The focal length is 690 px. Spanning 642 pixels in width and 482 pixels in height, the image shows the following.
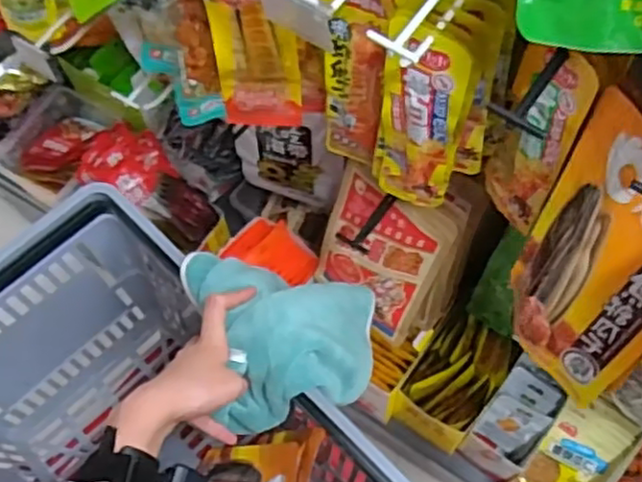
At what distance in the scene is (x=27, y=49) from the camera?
0.919 metres

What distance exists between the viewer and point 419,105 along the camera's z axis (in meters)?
0.588

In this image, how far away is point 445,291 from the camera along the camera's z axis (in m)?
0.945

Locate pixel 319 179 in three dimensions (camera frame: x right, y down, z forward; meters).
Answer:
(-0.002, -0.086, 1.038)

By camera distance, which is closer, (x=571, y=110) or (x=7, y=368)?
(x=571, y=110)

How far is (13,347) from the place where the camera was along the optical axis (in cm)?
69.2

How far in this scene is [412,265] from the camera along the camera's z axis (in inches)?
34.25

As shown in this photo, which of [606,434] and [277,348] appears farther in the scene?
[606,434]

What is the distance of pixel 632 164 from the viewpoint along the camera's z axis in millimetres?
490

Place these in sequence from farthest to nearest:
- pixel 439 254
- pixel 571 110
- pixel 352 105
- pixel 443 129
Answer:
pixel 439 254
pixel 352 105
pixel 443 129
pixel 571 110

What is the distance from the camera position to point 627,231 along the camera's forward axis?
0.488 meters

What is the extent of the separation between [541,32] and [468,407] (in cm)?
67.0

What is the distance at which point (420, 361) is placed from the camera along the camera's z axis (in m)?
0.984

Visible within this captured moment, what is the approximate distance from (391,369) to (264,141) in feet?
1.232

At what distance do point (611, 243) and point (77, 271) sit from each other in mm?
488

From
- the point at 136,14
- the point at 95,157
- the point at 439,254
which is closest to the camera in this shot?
the point at 439,254

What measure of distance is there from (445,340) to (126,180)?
622 millimetres

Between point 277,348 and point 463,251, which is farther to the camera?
point 463,251

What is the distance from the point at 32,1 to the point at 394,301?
22.47 inches

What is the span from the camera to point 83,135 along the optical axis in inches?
53.31

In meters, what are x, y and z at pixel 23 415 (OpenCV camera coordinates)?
(-0.323, 0.191, 0.747)

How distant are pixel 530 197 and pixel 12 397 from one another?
0.562 meters

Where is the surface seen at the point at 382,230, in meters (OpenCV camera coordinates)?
(0.077, -0.010, 0.876)
